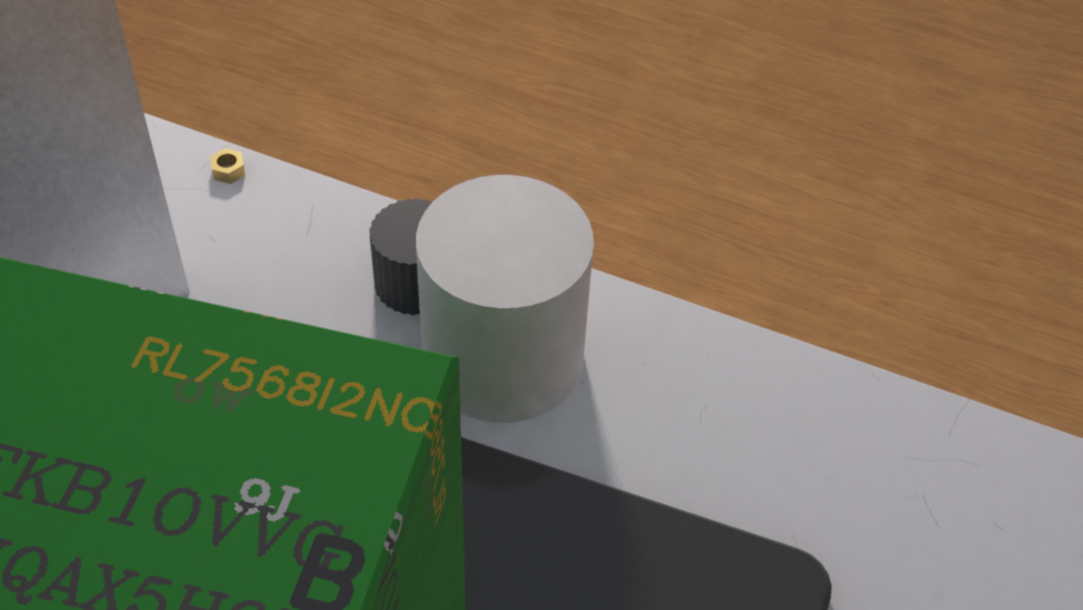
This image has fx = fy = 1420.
Is point x=932, y=217 nearer the camera than the nut at x=226, y=160 is? Reply YES or NO.

NO.

Could you work out the distance between the cylinder at x=506, y=293 and the nut at x=226, y=160, in millimetres? Digits only.

135

In this picture, how far from the camera is the cylinder at x=506, y=293, in millimetres? Digits only.

351

between point x=627, y=575 and point x=215, y=296 which is further from camera

point x=215, y=296

quick q: point x=165, y=277 farther from cam than point x=958, y=360? Reply YES or NO.

NO.

